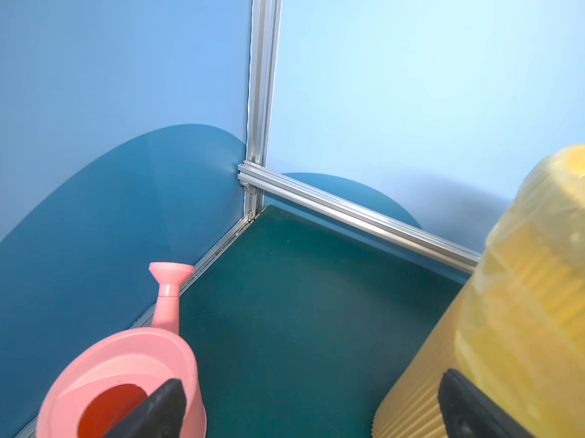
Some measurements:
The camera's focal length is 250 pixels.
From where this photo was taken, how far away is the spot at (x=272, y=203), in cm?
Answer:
Close to 57.1 cm.
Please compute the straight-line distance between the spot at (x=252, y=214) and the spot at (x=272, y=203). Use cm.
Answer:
I get 5.0 cm.
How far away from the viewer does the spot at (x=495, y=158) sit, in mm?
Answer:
That's 375 mm.
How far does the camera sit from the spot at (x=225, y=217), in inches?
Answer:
Close to 20.2 in.
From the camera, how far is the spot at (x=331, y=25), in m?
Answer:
The camera is 0.388 m from the spot at (x=331, y=25).
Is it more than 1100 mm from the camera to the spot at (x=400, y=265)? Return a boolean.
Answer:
false
